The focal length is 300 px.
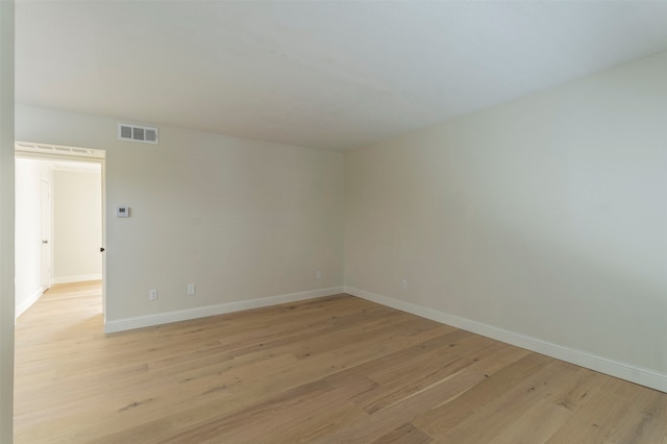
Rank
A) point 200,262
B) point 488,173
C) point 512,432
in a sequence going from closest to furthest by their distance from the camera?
point 512,432 → point 488,173 → point 200,262

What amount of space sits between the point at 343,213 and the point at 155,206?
2957 millimetres

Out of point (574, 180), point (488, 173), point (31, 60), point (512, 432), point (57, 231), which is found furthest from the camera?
point (57, 231)

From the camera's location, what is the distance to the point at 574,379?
244cm

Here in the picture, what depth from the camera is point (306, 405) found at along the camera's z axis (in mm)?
2096

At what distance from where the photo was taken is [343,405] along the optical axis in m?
2.09

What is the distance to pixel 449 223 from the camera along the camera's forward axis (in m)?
3.72

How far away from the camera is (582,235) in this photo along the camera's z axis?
265cm

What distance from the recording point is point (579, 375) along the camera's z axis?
2502 millimetres

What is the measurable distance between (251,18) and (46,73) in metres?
1.96

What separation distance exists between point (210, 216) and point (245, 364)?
219cm

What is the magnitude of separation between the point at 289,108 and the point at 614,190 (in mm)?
3106

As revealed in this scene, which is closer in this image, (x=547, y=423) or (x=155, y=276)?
(x=547, y=423)

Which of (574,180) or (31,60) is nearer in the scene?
(31,60)

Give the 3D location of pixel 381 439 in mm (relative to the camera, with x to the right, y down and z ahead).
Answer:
(289, 1297, 1770)

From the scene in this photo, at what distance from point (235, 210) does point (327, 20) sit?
10.0 ft

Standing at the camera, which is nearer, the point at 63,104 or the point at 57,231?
the point at 63,104

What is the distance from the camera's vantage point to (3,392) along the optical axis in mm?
1255

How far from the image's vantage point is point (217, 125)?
12.5 ft

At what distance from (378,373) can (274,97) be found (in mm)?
2760

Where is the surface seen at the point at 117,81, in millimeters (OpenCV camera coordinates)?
(-1902, -1233, 2607)

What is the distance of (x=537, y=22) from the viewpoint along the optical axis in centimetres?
189

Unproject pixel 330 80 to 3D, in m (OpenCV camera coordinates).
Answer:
(-0.02, -1.26, 2.64)
